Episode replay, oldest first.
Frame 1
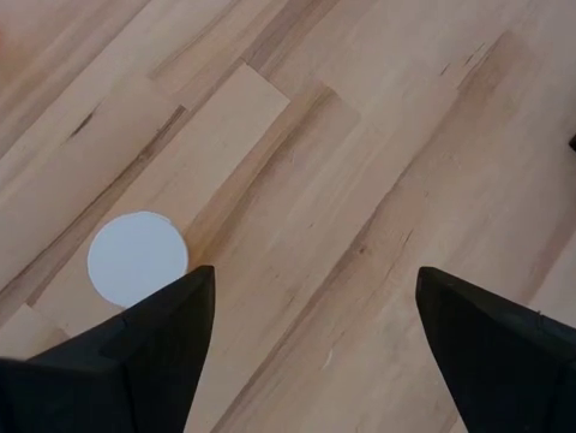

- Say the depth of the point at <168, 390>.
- About 7.4cm.
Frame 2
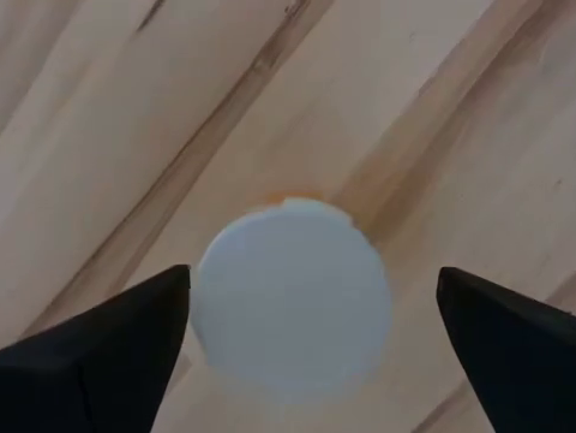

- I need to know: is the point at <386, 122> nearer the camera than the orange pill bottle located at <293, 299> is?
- no
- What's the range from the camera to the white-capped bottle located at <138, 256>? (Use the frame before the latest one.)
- Looks like 18.3cm.
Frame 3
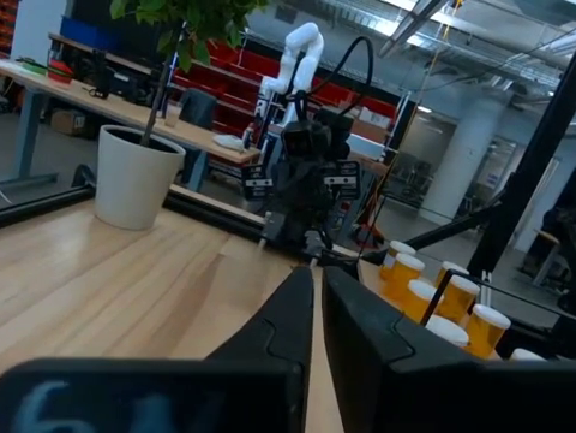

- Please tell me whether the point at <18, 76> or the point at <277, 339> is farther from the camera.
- The point at <18, 76>, it's more distant.
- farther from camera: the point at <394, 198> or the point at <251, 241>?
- Farther: the point at <394, 198>
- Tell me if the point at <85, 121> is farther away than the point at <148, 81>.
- yes
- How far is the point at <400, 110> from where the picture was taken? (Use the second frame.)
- Estimated at 14.1cm.
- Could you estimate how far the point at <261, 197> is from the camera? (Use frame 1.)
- 26.2cm or so.
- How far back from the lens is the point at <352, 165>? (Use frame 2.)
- 14.5cm.
